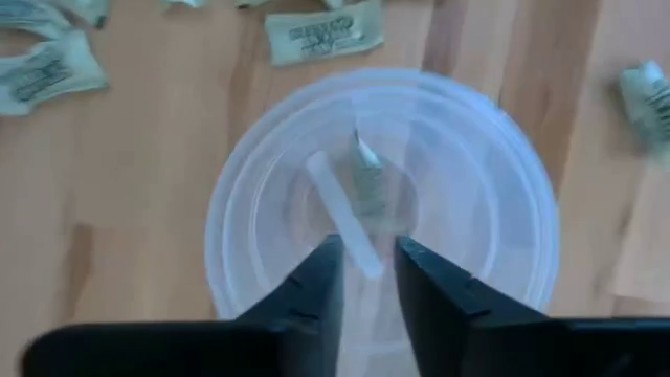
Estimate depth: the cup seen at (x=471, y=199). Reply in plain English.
The camera is separated from the cup seen at (x=471, y=199) by 17.4 cm.
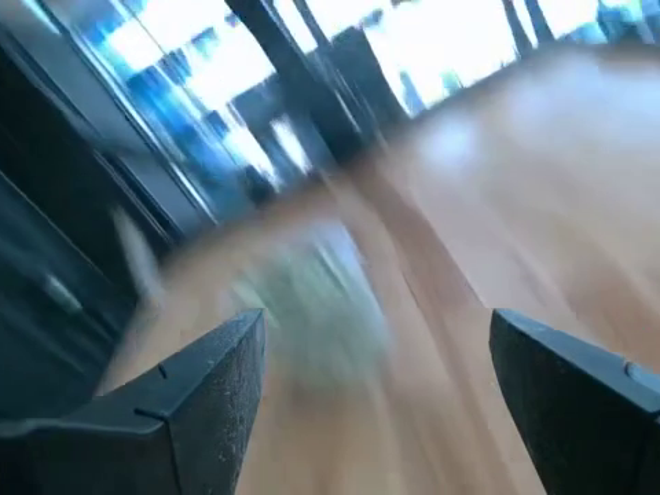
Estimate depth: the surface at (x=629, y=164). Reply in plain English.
The camera is separated from the surface at (x=629, y=164) by 36.3 cm.
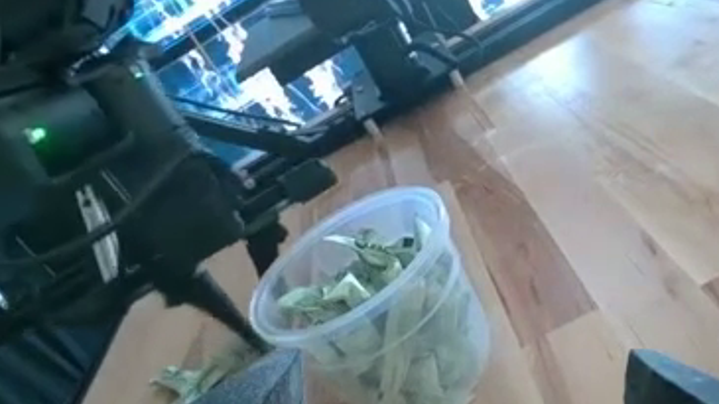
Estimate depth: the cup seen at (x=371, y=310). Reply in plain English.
The camera is separated from the cup seen at (x=371, y=310) by 25.6 cm.
